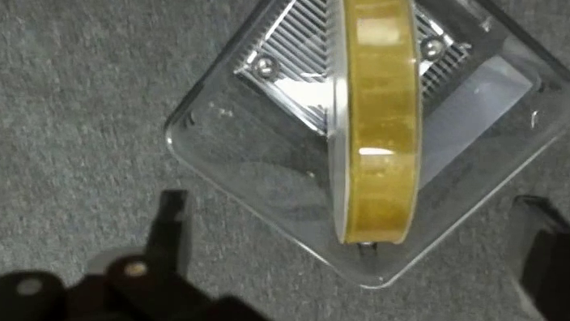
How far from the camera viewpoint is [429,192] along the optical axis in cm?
23.4

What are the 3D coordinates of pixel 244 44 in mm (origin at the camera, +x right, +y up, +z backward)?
(-18, 51, -261)

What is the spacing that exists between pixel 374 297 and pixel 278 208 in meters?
0.074

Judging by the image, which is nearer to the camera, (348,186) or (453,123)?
(348,186)

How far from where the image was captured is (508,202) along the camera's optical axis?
0.288 m

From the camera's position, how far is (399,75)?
0.160 meters

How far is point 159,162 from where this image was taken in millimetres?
293

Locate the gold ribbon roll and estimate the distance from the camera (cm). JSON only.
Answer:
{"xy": [381, 100], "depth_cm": 16.0}

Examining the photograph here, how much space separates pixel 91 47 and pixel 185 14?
48mm

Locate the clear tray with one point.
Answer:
(241, 144)

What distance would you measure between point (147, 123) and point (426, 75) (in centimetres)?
13.0

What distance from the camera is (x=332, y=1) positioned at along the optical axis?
0.662 feet

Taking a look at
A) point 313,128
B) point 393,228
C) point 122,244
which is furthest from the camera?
point 122,244

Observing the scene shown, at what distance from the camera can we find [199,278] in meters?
0.321

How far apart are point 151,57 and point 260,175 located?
76 mm

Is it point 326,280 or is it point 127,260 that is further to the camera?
point 326,280

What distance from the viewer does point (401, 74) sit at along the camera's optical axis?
16.0 centimetres

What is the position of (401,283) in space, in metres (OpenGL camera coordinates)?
(0.059, -0.063, -0.313)

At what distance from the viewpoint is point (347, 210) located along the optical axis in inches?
7.07
